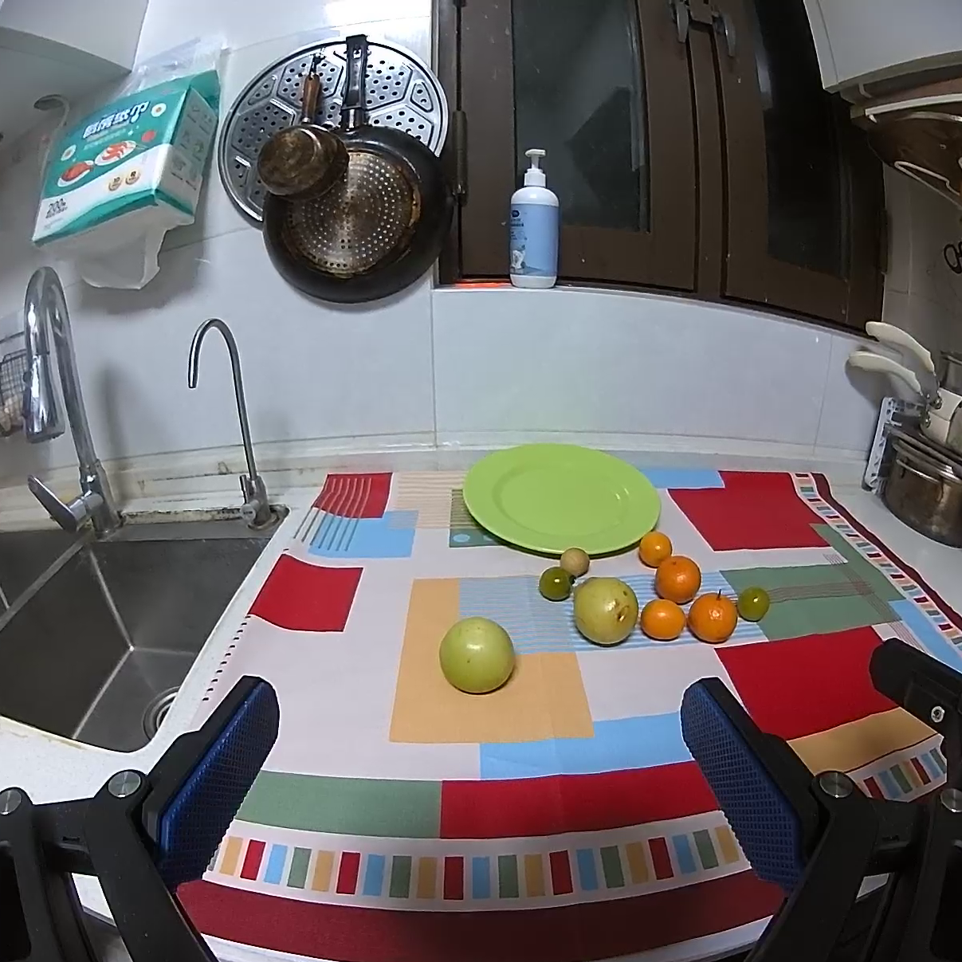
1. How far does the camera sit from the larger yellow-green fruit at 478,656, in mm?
307 millimetres
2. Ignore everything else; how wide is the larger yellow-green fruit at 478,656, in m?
0.049 metres
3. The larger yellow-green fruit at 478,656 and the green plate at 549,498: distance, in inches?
11.6 inches
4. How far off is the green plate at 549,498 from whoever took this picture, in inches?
22.1 inches
